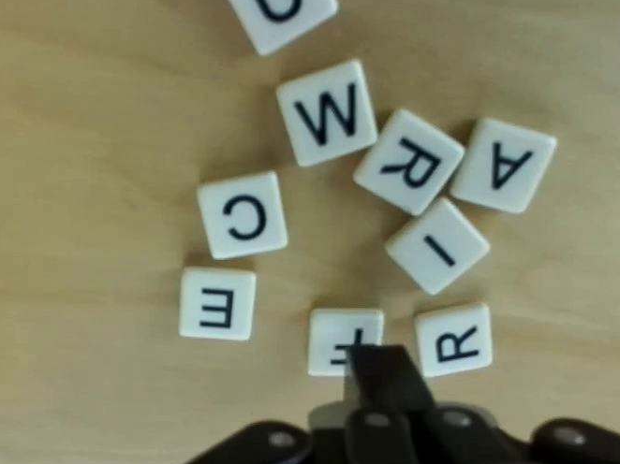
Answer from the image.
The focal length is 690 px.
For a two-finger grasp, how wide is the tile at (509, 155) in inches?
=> 0.7
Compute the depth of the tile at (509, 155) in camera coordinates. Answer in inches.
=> 6.1
